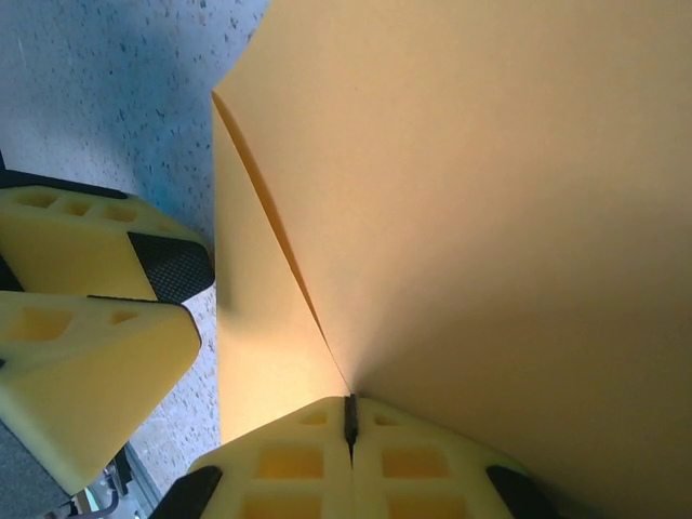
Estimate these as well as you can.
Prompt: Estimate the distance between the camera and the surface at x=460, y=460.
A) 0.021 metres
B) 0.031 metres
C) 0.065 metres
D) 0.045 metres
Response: C)

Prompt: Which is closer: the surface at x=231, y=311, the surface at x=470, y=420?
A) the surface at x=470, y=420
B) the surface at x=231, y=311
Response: A)

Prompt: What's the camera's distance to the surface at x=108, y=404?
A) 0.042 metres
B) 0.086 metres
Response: B)

